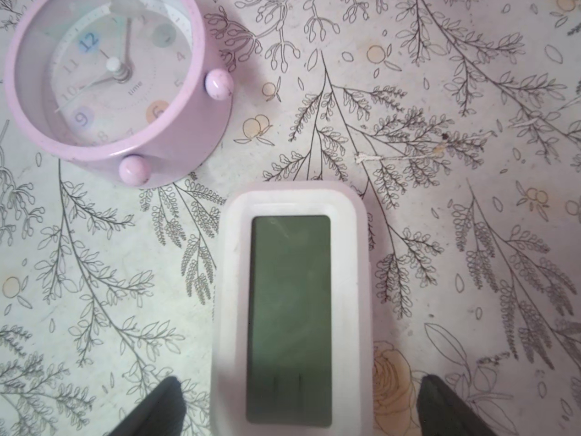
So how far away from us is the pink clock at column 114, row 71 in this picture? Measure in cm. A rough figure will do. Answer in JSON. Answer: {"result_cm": 13}
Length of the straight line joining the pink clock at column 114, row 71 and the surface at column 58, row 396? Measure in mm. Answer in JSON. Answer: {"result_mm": 133}
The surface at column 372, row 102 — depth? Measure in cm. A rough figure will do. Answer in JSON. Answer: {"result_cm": 15}
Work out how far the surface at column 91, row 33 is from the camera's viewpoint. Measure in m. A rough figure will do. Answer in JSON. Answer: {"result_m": 0.14}
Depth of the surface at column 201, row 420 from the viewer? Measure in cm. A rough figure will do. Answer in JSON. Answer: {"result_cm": 13}
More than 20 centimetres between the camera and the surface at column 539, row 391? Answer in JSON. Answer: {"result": false}
